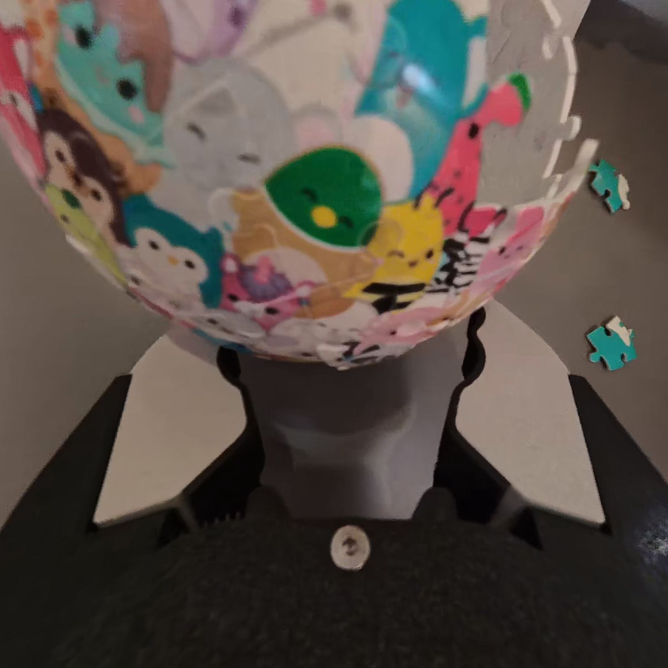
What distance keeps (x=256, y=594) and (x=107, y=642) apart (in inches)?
0.69

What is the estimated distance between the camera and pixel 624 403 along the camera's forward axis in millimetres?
192

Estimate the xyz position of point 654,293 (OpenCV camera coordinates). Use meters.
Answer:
(0.214, -0.028, 0.206)

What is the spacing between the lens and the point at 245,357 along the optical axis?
0.149 metres

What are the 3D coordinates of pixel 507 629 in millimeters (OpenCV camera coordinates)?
(22, 37, 42)

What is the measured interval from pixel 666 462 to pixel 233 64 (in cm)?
28.9

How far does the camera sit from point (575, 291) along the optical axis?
19.2 cm

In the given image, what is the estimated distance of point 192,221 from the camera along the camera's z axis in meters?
0.048

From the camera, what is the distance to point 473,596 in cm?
4.5

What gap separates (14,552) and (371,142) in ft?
0.266

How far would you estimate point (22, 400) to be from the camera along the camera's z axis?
0.132 meters

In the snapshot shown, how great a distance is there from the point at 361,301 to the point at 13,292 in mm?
147

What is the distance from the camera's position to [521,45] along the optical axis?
79 millimetres

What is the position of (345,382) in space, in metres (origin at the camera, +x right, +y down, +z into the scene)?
(0.006, 0.022, 0.158)

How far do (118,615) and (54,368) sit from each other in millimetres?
120

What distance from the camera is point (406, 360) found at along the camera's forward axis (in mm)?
165

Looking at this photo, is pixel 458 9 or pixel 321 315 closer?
pixel 458 9

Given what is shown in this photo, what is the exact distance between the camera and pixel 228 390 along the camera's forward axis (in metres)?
0.083

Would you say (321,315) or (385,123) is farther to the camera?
(321,315)

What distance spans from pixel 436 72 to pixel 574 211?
8.62 inches
